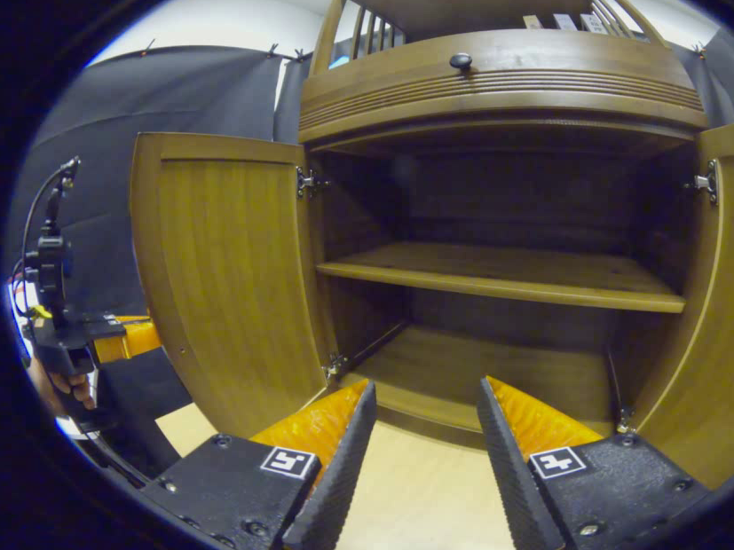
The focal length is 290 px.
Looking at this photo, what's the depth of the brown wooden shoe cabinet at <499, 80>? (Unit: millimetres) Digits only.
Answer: 211
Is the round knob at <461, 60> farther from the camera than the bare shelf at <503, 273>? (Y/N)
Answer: N
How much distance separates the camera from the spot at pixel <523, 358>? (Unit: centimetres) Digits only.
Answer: 55.0
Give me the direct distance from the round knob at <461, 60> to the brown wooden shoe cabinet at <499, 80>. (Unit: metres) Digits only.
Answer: 0.052
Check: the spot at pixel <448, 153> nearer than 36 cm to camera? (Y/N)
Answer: N
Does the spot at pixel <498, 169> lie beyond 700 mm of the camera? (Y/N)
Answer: N
